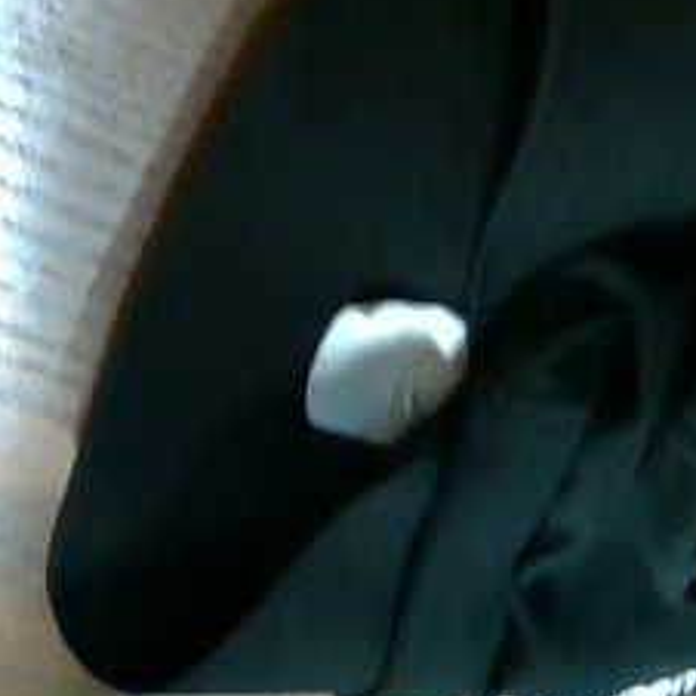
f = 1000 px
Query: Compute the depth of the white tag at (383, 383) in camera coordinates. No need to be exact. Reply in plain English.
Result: Along the camera's viewing axis, the white tag at (383, 383) is 18cm out.
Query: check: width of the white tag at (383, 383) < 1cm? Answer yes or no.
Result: no
